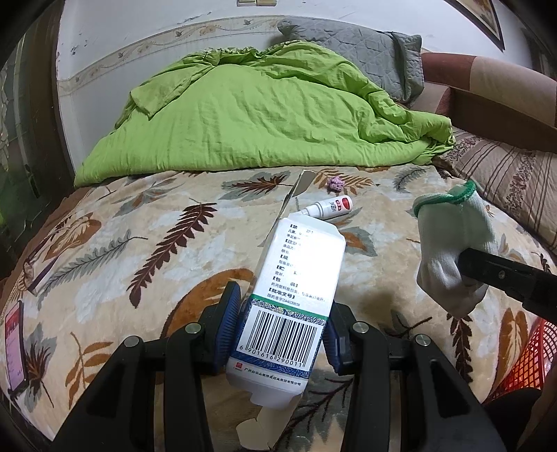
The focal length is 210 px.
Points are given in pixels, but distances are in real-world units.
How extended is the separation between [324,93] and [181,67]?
503mm

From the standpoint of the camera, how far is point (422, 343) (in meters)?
0.061

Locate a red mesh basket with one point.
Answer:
[522,364]

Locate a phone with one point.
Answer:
(13,347)

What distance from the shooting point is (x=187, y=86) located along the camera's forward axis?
19.71 inches

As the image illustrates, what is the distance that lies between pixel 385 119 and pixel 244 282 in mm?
679

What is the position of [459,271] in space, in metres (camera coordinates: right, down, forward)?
(0.117, 0.026, 0.100)

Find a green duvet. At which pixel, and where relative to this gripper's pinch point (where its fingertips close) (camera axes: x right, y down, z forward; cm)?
[264, 115], offset (-3.7, -36.4, 41.1)

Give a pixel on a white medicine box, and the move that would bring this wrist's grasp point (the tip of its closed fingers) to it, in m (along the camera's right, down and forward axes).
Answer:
[296, 278], offset (0.008, -0.015, -0.039)

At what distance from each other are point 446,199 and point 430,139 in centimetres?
67.7

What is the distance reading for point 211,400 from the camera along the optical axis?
12.0 cm

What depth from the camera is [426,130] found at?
19.61 inches

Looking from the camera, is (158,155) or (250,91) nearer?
(158,155)

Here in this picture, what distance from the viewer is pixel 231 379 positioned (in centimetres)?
7.5

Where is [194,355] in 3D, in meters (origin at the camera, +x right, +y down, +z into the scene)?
(-0.030, 0.045, 0.065)

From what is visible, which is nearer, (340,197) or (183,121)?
(340,197)

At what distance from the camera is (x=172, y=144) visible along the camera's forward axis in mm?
481

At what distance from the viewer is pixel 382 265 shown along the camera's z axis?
239 millimetres

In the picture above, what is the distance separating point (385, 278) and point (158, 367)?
23.4 centimetres

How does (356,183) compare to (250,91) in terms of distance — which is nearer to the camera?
(356,183)

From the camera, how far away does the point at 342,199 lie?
12.76 inches
